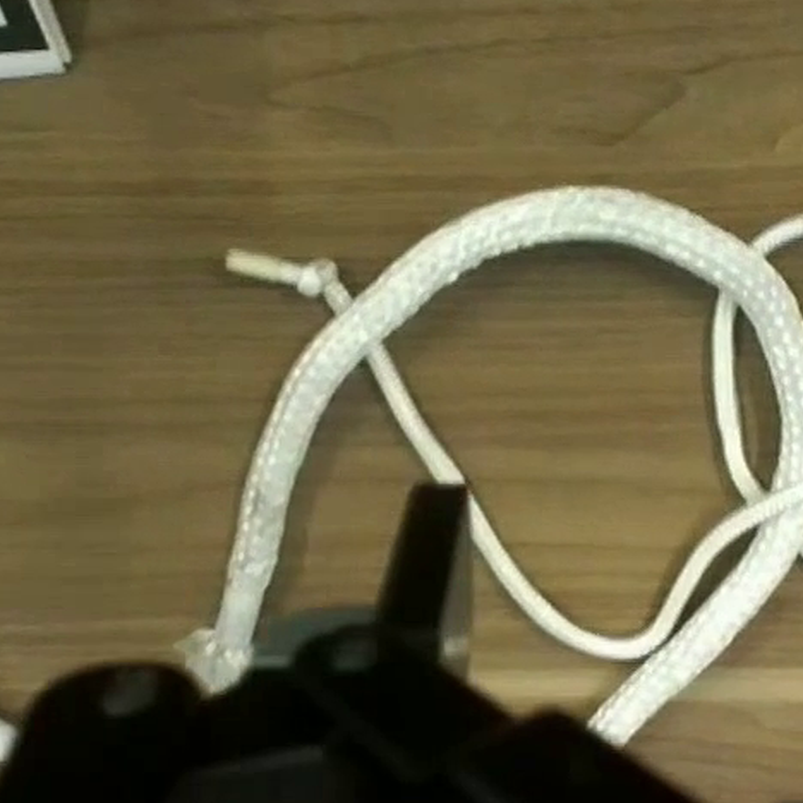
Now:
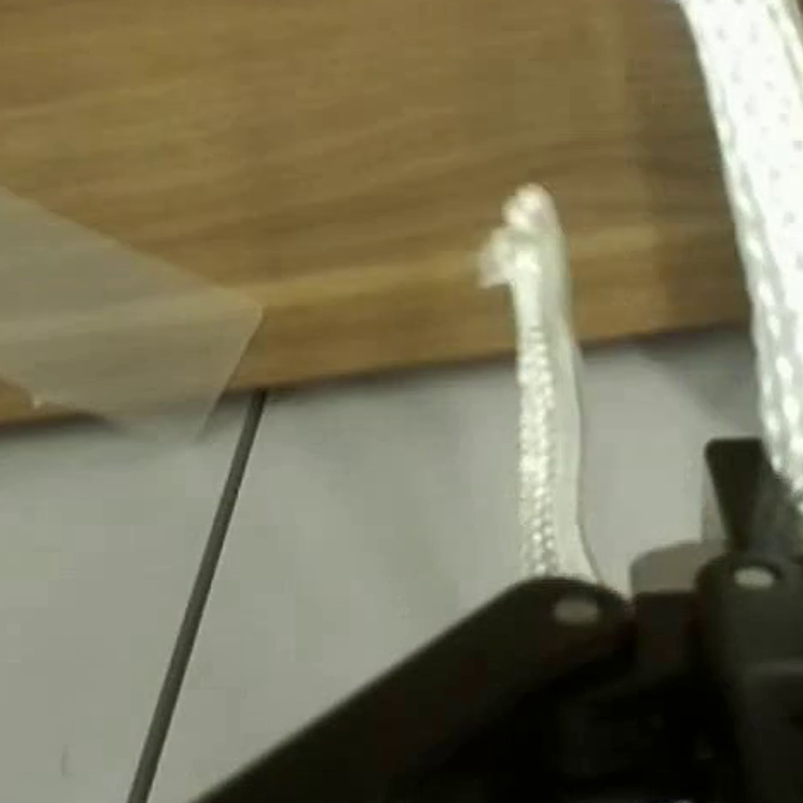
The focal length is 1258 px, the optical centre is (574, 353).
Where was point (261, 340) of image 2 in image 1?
out of view
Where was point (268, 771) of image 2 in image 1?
on the gripper
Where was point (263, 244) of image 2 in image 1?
out of view
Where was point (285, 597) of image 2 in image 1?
out of view
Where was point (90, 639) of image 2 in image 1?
out of view
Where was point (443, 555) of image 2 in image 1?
out of view
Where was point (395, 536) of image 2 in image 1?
out of view
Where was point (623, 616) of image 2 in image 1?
on the gripper
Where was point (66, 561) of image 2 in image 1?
out of view
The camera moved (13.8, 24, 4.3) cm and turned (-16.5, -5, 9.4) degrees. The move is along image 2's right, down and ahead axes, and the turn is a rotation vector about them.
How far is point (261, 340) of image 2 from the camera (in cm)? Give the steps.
Same point in image 1: out of view, so can't triangulate
Depth ≈ 56.7 cm
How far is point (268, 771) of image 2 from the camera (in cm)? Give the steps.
Same point in image 1: it moves with the camera, so can't triangulate
Depth ≈ 9.7 cm
